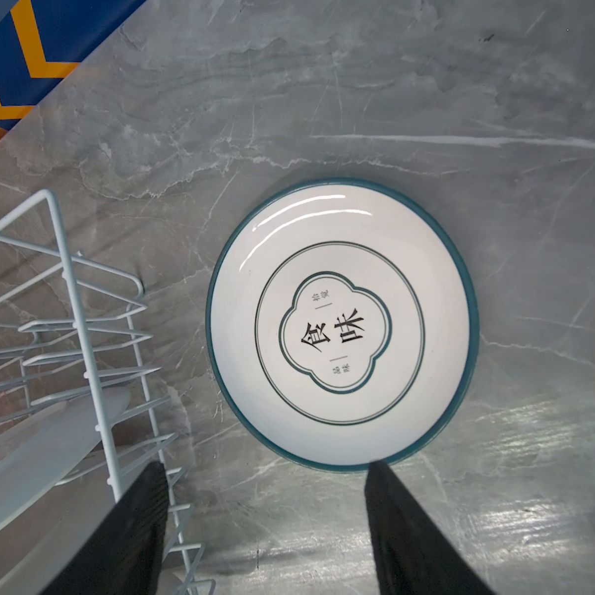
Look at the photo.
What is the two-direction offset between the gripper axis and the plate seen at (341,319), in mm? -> 49mm to the right, 32mm down
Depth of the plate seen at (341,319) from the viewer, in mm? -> 226mm
